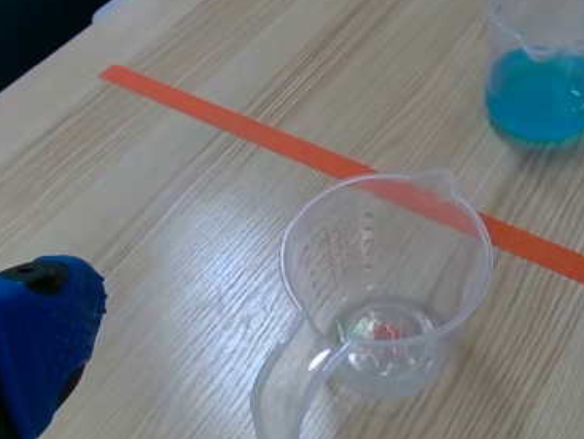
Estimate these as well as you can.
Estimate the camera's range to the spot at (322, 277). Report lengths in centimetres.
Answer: 33.7 centimetres.
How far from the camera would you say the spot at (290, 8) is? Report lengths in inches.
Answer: 22.2 inches.
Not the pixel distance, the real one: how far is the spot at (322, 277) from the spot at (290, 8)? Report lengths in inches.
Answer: 12.4 inches.
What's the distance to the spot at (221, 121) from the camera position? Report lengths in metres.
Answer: 0.476 metres.
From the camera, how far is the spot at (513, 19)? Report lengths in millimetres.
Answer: 428 millimetres.
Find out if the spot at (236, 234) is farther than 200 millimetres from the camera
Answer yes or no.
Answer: Yes.
